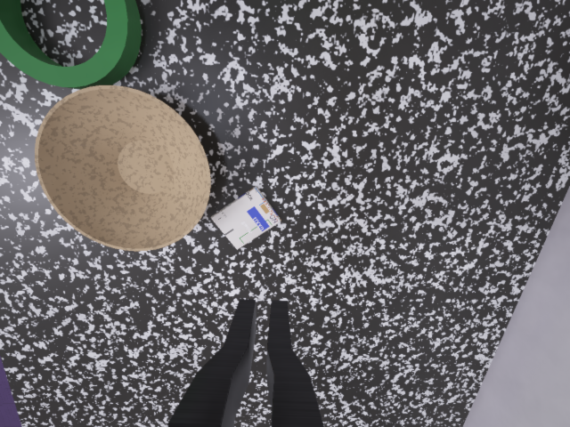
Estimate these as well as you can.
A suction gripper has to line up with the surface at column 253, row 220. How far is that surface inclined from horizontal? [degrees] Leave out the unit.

0

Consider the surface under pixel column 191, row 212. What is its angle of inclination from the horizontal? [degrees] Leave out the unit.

50

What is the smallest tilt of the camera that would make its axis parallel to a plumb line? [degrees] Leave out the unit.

20

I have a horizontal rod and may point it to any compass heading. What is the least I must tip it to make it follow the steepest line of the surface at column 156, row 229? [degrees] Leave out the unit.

47

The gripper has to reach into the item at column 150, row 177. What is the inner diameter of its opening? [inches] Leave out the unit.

5.1

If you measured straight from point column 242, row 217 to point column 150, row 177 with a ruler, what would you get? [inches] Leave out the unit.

3.8

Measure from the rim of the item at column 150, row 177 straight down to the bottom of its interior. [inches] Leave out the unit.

1.6

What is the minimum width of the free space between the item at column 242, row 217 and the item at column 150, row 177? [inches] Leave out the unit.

1.1

